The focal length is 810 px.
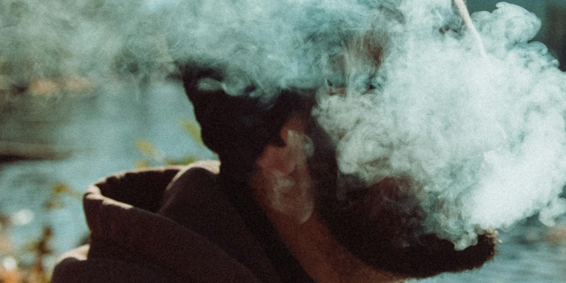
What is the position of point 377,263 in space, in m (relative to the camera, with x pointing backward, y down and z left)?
(-1.96, 0.30, -0.23)

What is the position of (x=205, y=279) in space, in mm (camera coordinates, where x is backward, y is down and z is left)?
(-1620, 270, 150)

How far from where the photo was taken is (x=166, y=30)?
7.50 feet

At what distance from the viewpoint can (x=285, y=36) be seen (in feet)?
6.91

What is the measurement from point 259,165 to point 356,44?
38cm

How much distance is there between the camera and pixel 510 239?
21.4 meters

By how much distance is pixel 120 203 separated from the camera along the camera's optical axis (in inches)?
69.1

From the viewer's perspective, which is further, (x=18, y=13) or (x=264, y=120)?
(x=18, y=13)

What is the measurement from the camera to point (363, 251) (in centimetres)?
196

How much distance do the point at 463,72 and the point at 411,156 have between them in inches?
11.2

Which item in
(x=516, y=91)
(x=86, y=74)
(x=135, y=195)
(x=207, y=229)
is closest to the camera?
(x=207, y=229)

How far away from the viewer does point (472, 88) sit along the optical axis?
2.16 metres

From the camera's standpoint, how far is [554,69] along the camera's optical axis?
109 inches

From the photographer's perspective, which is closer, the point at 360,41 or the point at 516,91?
the point at 360,41

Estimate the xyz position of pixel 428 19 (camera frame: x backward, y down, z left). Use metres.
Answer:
(-2.05, -0.32, -0.37)

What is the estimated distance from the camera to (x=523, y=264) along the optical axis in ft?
61.0

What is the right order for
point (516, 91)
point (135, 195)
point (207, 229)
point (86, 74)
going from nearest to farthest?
point (207, 229) < point (135, 195) < point (516, 91) < point (86, 74)

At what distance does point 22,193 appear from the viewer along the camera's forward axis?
96.2 feet

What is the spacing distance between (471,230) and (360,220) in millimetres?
306

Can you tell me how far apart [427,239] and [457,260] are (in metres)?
0.11

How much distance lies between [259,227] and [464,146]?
23.5 inches

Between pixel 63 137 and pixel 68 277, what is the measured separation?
50.5 meters

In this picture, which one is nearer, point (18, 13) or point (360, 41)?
point (360, 41)
